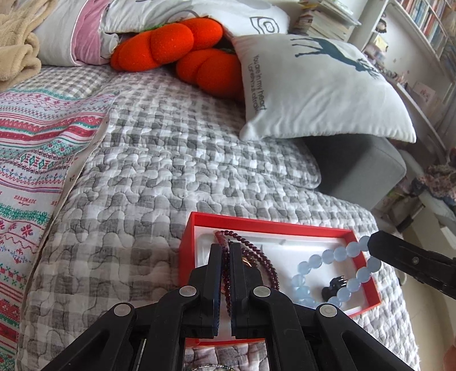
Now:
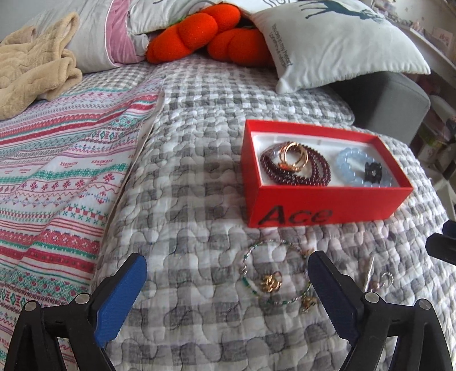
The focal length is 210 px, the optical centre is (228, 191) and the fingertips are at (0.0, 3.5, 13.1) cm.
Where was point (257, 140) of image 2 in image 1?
[201, 238]
